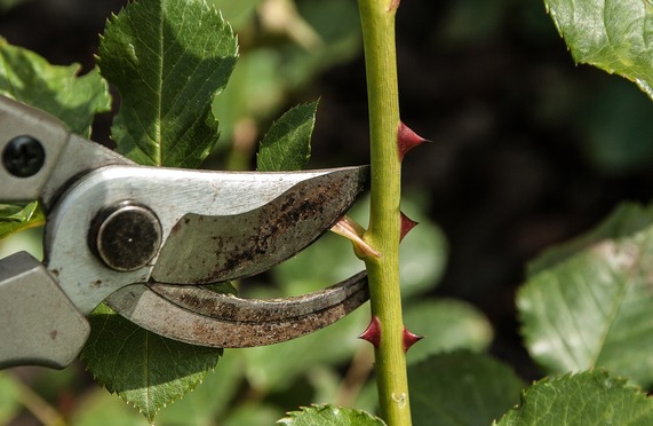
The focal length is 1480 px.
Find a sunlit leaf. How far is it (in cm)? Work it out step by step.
Location: (143, 362)
Opposite edges: (87, 341), (199, 383)
Size in pixels = sqrt((199 - 87)^2 + (383 - 341)^2) = 120 px
Physical size: about 2.6 cm
Depth = focal length * physical size / size in pixels = 1480 * 2.6 / 120 = 32.1 cm
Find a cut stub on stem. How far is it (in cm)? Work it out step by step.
Location: (355, 236)
Opposite edges: (339, 220), (374, 257)
Size in pixels = sqrt((374 - 339)^2 + (257 - 220)^2) = 51 px
Physical size: about 1.1 cm
Depth = focal length * physical size / size in pixels = 1480 * 1.1 / 51 = 31.9 cm
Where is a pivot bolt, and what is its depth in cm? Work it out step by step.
Location: (126, 236)
Opposite edges: (92, 246), (160, 223)
Size in pixels = sqrt((160 - 92)^2 + (246 - 223)^2) = 72 px
Physical size: about 1.5 cm
Depth = focal length * physical size / size in pixels = 1480 * 1.5 / 72 = 30.8 cm
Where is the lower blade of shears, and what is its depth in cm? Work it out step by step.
Location: (235, 312)
Opposite edges: (109, 305), (367, 298)
Size in pixels = sqrt((367 - 109)^2 + (305 - 298)^2) = 258 px
Physical size: about 5.5 cm
Depth = focal length * physical size / size in pixels = 1480 * 5.5 / 258 = 31.6 cm
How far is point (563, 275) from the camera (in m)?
0.424
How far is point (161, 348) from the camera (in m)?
0.318
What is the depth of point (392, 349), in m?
0.315
